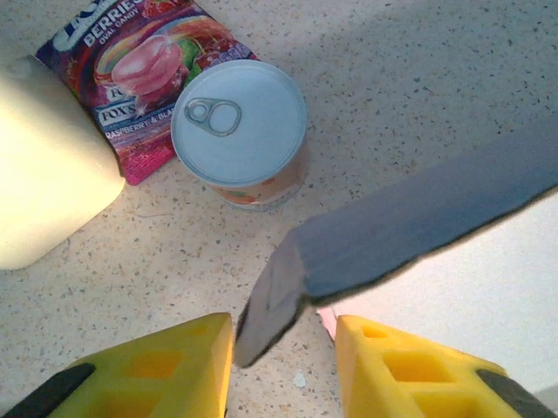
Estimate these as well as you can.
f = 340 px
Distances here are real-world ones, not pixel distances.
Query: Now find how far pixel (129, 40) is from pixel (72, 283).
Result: Just about 17.6 centimetres.
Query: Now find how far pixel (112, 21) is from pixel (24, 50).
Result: Just about 11.9 centimetres.
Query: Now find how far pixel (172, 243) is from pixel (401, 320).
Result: Just about 15.9 centimetres.
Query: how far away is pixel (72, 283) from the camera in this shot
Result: The depth is 23.9 centimetres.
